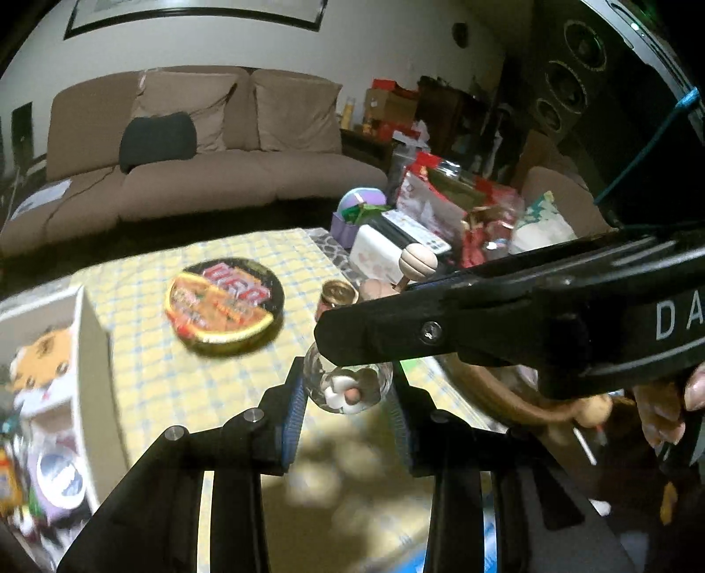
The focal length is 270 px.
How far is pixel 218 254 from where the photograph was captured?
471mm

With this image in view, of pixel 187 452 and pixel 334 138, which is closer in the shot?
pixel 187 452

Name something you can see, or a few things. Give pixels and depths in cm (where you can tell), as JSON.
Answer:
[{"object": "brown sofa", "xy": [197, 168], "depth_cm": 86.8}, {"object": "yellow checked tablecloth", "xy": [153, 365], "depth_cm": 27.0}, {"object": "small clear glass bottle", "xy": [350, 390]}]

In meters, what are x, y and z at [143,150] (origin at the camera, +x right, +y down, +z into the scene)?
(-0.889, -0.625, 0.807)

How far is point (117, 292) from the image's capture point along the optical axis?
0.333 metres

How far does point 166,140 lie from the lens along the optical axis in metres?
0.861

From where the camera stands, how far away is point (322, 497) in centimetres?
21.4

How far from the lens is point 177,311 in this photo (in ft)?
0.956

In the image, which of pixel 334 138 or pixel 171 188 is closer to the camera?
pixel 171 188

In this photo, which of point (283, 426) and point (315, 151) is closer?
point (283, 426)

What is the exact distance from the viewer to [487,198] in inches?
19.01

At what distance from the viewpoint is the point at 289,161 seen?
3.762 feet

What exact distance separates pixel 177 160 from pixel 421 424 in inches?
51.22

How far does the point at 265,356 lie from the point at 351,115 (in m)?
1.949

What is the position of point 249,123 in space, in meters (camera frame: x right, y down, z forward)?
(-0.524, -0.909, 1.178)

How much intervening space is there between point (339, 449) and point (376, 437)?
0.048 m

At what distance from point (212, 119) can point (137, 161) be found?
0.430 metres

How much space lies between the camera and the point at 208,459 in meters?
0.061
